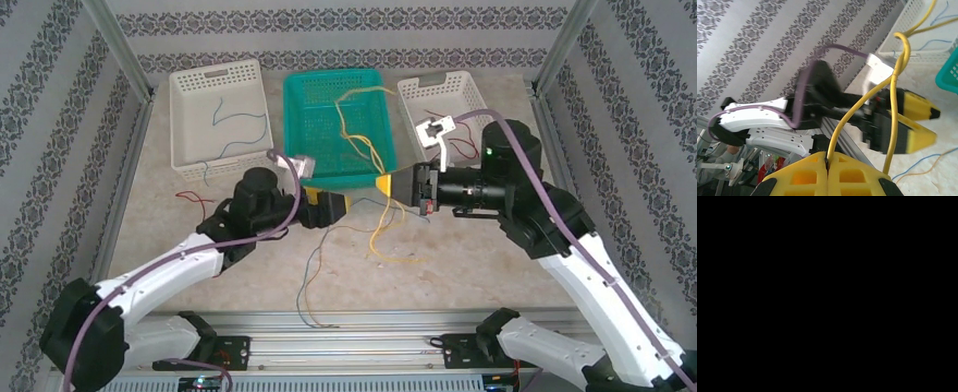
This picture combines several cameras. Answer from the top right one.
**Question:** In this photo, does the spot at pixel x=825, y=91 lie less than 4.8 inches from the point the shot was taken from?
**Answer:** no

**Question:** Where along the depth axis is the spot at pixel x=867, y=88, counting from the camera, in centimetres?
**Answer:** It's 25.1 centimetres away.

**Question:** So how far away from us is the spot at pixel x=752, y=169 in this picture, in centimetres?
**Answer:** Roughly 121.4 centimetres.

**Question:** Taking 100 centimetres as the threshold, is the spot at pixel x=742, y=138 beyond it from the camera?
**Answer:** no

